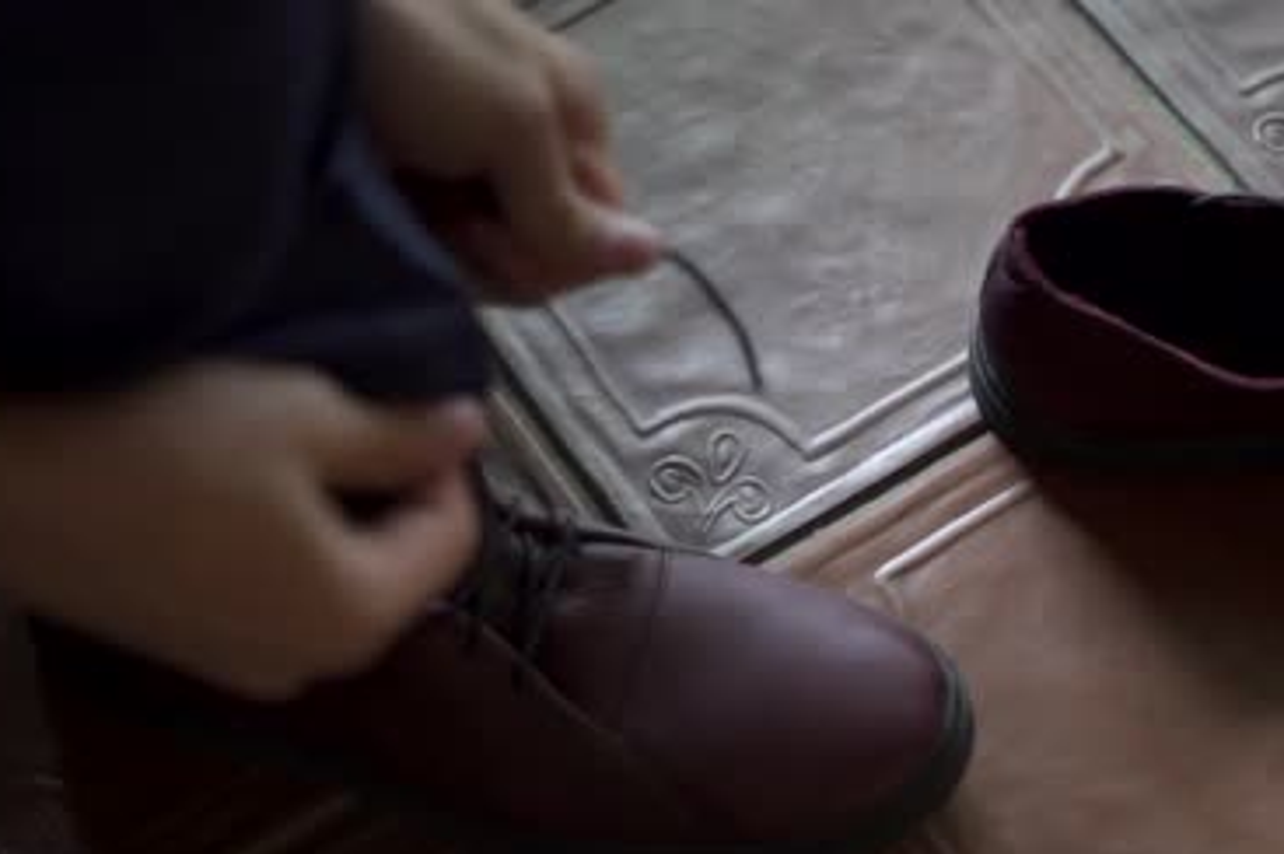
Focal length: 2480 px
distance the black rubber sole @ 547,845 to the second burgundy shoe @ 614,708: 43 millimeters.
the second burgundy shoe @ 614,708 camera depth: 664 millimeters.
